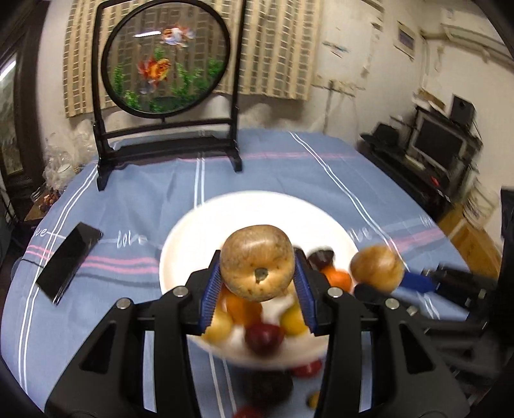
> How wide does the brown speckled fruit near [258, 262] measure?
~3.9 centimeters
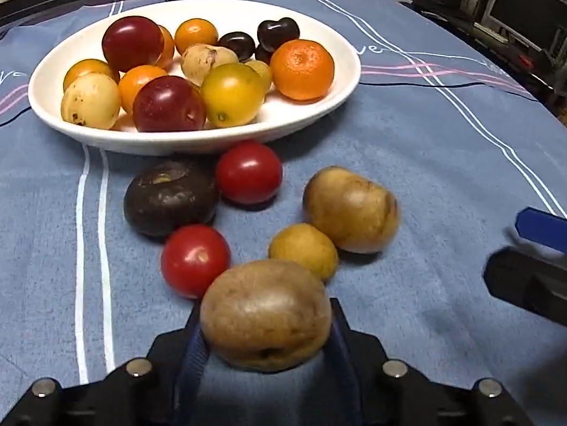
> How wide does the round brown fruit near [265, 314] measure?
~4.0 centimeters
